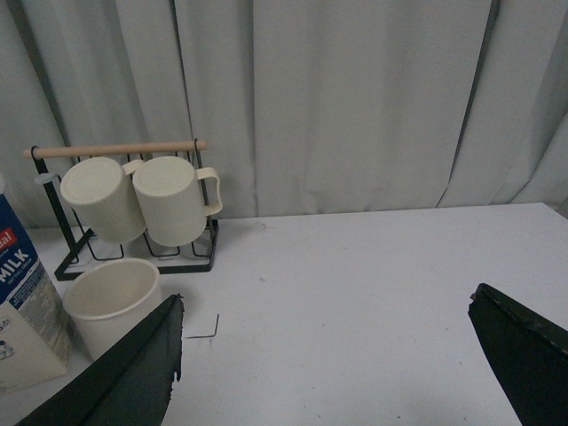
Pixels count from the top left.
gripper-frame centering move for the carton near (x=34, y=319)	left: 25.3 cm and down: 18.9 cm
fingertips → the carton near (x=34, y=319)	35.9 cm
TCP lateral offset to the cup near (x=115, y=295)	left: 20.9 cm
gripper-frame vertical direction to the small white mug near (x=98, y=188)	down
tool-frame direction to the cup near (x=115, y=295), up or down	down
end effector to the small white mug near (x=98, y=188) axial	30.7 cm
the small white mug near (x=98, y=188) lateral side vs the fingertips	left
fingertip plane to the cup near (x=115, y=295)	23.9 cm
